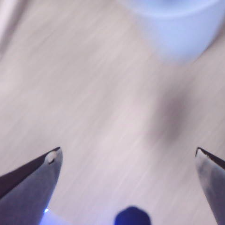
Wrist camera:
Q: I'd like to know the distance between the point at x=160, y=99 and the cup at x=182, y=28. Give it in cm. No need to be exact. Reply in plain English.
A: My estimate is 10 centimeters.
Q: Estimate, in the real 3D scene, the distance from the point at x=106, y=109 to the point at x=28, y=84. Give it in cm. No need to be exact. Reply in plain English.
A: My estimate is 11 centimeters.
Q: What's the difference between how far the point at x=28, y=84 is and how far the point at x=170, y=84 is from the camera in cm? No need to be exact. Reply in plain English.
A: Something like 5 centimeters.
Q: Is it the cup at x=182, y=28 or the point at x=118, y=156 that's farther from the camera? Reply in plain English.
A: It's the point at x=118, y=156.
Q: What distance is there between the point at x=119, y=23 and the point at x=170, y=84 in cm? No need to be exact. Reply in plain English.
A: Close to 10 centimeters.
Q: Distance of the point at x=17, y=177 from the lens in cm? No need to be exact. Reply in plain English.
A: Estimated at 9 centimeters.
